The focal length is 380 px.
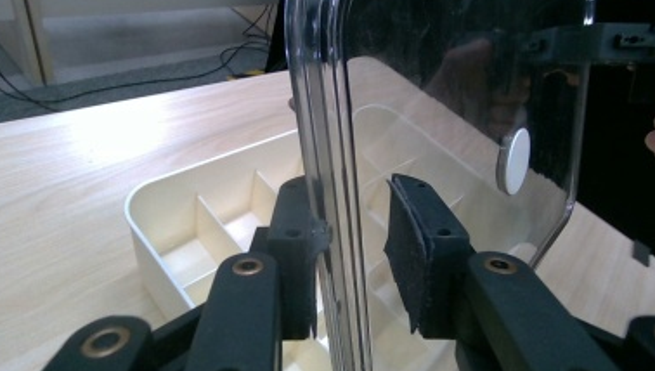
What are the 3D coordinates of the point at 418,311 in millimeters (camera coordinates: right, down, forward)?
(19, 27, 80)

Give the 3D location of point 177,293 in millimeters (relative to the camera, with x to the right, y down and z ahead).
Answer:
(-83, 60, 205)

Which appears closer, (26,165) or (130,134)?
(26,165)

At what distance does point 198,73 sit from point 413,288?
1.75 m

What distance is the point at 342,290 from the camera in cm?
9.2

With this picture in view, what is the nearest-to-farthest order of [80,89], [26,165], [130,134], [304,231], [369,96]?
[304,231], [369,96], [26,165], [130,134], [80,89]

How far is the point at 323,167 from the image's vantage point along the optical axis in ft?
0.28

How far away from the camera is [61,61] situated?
4.507 ft

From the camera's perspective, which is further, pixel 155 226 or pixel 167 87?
pixel 167 87

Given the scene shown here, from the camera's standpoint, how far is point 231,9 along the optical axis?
1879 mm

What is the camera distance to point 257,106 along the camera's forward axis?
1.564 ft

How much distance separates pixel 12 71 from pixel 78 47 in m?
0.24

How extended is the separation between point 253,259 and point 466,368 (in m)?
0.04

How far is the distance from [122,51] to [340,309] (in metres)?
1.77

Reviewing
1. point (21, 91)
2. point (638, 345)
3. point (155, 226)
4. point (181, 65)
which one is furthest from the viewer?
point (181, 65)

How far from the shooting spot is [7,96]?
1.18 meters

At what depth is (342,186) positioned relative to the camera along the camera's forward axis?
8.6cm

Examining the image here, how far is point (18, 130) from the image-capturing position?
336 millimetres

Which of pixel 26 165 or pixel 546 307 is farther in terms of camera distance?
pixel 26 165

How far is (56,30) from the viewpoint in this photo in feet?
4.55

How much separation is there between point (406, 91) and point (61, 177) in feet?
1.01

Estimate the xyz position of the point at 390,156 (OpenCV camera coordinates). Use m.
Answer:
(0.025, -0.011, 0.149)

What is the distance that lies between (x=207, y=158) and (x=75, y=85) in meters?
1.29
